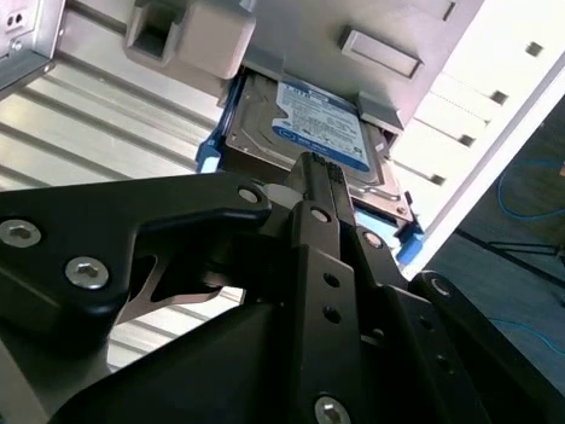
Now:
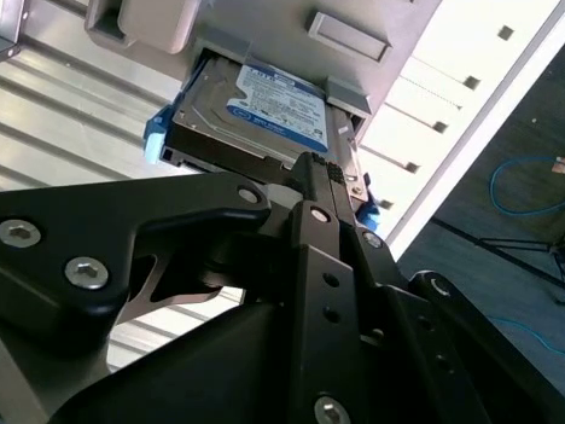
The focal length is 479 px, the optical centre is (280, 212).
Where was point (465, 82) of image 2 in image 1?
[493, 97]
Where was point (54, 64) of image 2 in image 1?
[88, 79]
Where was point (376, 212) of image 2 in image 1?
[420, 231]
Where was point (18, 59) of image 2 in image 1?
[52, 74]
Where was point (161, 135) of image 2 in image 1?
[216, 159]
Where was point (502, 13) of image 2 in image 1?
[531, 30]
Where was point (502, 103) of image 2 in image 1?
[529, 117]
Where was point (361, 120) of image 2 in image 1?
[393, 135]
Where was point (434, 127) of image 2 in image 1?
[460, 140]
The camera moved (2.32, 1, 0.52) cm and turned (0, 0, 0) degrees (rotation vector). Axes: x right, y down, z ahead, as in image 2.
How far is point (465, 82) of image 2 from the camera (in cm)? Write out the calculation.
Match in image 1: (493, 97)
Lens distortion: small
With the camera's turn undone = (493, 97) rotated by (0, 0, 0) degrees = (493, 97)
Disparity in x = 493 − 465 = 28 px
Pixels from centre = 493 − 280 = 213 px
Depth = (focal length × move right − pixels from centre × move ahead) / disparity = (479 × 2.32 − 213 × 0.52) / 28 = (1111.28 − 110.76) / 28 = 1000.52 / 28 = 35.7 cm
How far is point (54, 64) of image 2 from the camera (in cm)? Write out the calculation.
Match in image 1: (88, 79)
Lens distortion: small
With the camera's turn undone = (88, 79) rotated by (0, 0, 0) degrees = (88, 79)
Disparity in x = 88 − 54 = 34 px
Pixels from centre = 88 − 280 = -192 px
Depth = (focal length × move right − pixels from centre × move ahead) / disparity = (479 × 2.32 − (-192) × 0.52) / 34 = (1111.28 − (-99.84)) / 34 = 1211.12 / 34 = 35.6 cm
